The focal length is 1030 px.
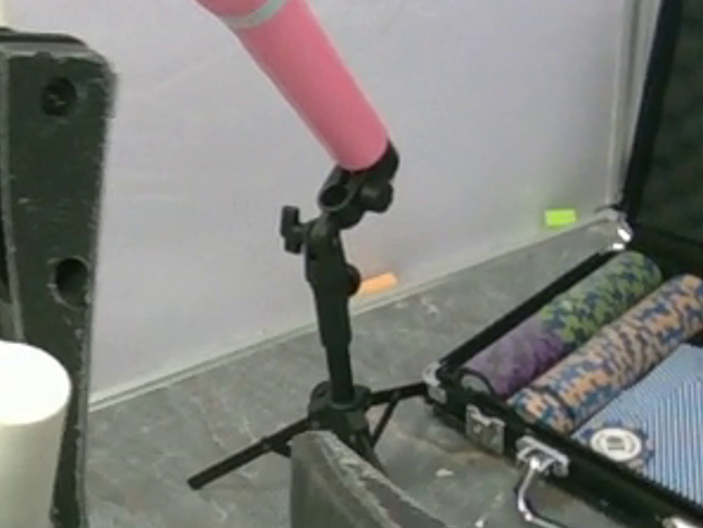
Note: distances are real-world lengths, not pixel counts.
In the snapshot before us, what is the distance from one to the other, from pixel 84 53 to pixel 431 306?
658mm

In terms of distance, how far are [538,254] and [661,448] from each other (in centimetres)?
26.2

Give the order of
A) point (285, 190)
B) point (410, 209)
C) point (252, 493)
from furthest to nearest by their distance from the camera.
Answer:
1. point (410, 209)
2. point (285, 190)
3. point (252, 493)

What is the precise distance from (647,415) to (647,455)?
35 millimetres

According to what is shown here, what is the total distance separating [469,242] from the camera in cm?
96.3

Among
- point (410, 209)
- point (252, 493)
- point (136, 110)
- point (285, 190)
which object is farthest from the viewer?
point (410, 209)

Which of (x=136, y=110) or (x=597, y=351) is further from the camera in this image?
(x=136, y=110)

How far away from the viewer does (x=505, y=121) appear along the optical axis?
914mm

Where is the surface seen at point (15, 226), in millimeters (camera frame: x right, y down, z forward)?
(-58, -7, 172)

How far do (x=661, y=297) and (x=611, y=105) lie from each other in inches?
10.78

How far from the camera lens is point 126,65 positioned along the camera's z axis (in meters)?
0.725

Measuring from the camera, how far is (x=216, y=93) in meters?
0.771

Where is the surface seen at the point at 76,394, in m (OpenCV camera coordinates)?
(-0.047, 0.022, 0.172)

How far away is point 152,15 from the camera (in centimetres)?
71.7

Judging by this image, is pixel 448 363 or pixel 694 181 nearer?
pixel 448 363

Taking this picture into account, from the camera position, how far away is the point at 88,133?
181 mm

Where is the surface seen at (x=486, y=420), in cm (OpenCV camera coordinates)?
(8.0, 9.8, 66.5)

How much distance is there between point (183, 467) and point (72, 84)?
543 millimetres

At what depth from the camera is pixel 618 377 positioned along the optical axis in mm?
689

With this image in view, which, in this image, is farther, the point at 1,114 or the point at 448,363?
the point at 448,363

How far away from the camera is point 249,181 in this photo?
82.0 centimetres

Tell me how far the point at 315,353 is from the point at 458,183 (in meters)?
0.223

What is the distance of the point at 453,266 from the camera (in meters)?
0.961
